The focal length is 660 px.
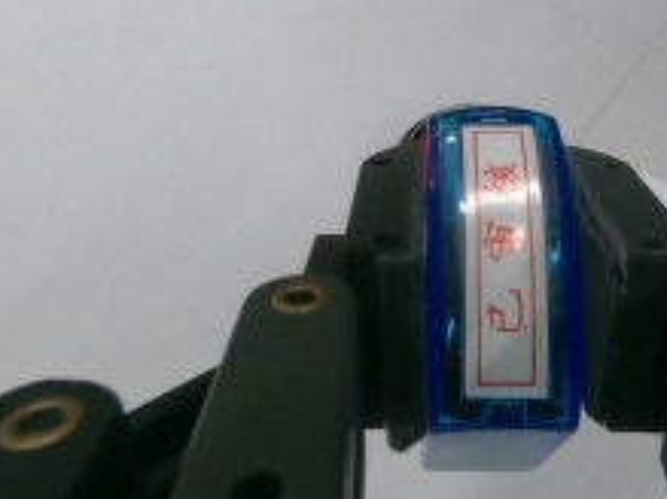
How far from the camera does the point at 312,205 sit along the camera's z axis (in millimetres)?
279

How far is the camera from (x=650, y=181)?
273 mm

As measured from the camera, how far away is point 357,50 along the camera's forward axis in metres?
0.33

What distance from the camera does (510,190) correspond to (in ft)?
0.28

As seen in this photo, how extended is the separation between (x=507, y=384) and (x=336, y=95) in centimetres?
24.5

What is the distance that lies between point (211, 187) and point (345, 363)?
0.23 m

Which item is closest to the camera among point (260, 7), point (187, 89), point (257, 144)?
point (257, 144)

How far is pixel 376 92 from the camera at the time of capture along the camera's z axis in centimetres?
31.1

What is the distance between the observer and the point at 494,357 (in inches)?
3.35

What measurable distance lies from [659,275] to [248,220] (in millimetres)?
214

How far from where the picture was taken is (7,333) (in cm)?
25.9

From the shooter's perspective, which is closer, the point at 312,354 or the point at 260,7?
the point at 312,354

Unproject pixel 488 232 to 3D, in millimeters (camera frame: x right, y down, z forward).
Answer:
(21, -2, 85)

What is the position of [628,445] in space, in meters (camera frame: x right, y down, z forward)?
(0.102, 0.068, 0.214)

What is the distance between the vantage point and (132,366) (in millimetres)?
247

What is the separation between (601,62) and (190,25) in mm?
204

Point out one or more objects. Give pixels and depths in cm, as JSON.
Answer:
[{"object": "blue stamp", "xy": [504, 278], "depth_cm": 8.4}]

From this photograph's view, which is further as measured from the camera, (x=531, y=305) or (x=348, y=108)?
(x=348, y=108)
